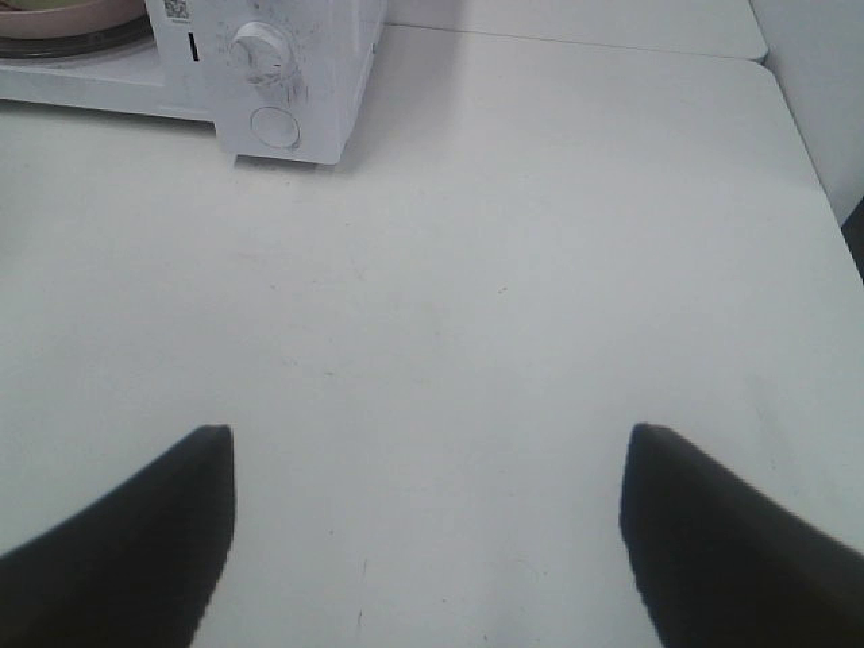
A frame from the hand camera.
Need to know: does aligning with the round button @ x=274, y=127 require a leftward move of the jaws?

Yes.

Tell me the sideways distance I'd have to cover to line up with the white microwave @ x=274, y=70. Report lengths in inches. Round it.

Left by 4 in.

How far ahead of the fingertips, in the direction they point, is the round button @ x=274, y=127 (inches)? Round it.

Around 16 in.

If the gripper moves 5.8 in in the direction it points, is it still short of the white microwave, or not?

Yes.

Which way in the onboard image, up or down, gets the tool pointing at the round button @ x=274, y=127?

Up.

